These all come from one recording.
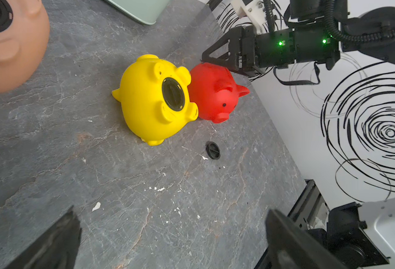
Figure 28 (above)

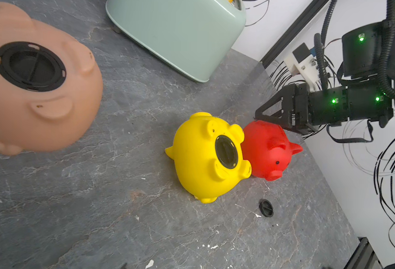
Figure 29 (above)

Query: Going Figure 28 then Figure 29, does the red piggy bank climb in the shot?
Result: no
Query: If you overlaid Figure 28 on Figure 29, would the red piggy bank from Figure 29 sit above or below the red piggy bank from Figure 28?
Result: below
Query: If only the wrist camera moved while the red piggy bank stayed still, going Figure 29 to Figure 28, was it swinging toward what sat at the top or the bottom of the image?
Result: the bottom
